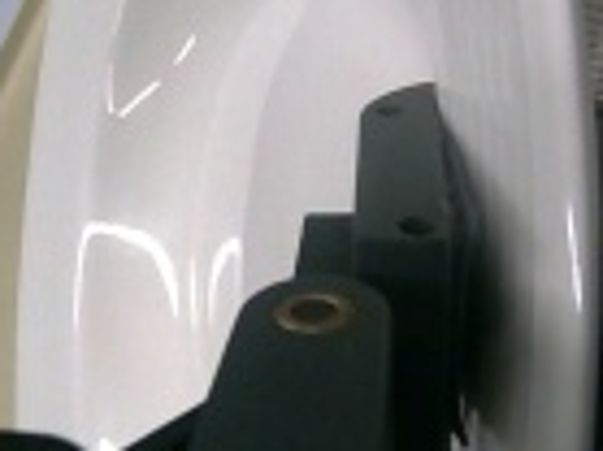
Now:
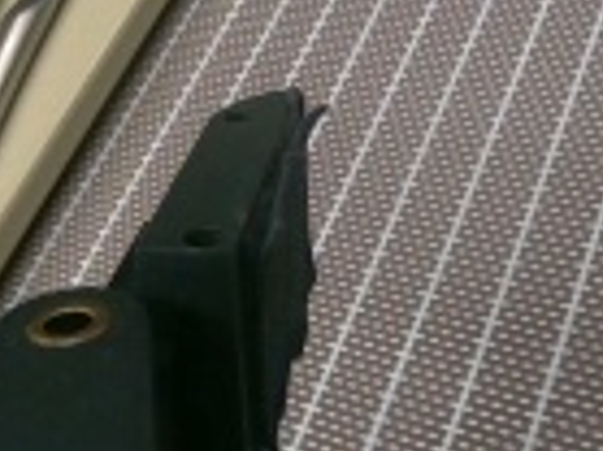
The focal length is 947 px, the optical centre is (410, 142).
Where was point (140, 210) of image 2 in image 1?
hidden
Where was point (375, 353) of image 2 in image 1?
out of view
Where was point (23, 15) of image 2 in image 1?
hidden
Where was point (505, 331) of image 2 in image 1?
out of view
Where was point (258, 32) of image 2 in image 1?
hidden
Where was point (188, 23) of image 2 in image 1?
hidden
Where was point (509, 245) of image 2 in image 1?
out of view
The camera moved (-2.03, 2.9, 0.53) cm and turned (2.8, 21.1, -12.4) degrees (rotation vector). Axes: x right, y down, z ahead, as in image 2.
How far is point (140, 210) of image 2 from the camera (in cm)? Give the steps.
In image 1: hidden, so can't triangulate
Estimated depth ~ 19.9 cm
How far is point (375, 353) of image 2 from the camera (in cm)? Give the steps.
In image 1: out of view, so can't triangulate
Estimated depth ~ 16.3 cm
